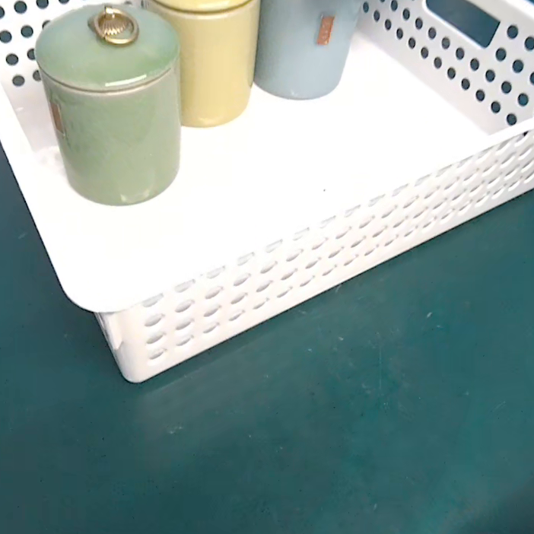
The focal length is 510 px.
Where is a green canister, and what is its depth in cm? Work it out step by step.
Position in the image: (111, 103)
Endpoints: (52, 117), (179, 91)
Span in pixels = √((179 - 52)² + (117 - 91)²) = 130 px
Actual span ≈ 7.0 cm
Distance = focal length × actual span / span in pixels = 510 × 7.0 / 130 = 27.5 cm
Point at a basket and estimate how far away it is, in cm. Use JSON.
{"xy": [332, 255], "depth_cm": 25.7}
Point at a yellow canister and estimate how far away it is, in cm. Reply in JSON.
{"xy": [200, 34], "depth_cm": 31.4}
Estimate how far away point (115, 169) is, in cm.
29.3
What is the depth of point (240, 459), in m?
0.232
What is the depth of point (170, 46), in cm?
27.0
